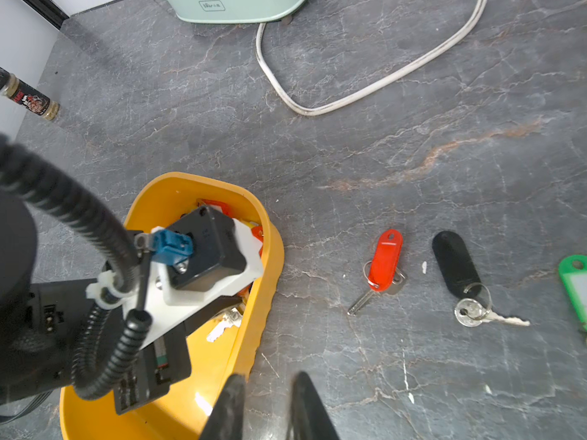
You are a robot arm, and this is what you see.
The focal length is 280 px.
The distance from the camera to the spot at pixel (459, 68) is 26.8 centimeters.
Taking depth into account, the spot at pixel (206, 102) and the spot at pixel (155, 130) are 8.9 centimeters apart.
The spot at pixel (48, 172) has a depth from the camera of 6.2 centimeters.
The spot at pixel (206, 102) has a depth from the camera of 36.9 centimeters.
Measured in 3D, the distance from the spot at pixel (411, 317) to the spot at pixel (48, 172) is 23.7 centimeters.
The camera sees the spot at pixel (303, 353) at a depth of 24.8 centimeters.
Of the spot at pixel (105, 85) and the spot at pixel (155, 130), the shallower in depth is the spot at pixel (155, 130).
